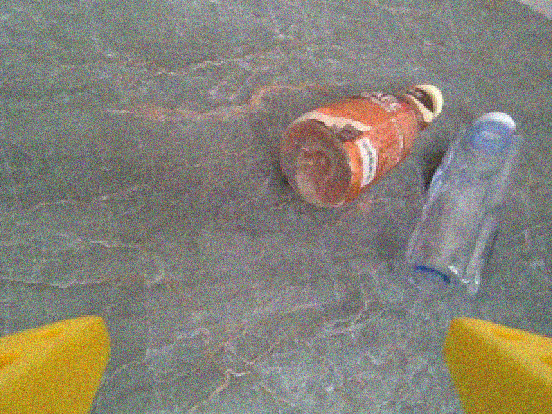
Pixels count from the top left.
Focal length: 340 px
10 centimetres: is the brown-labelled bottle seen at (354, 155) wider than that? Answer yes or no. no
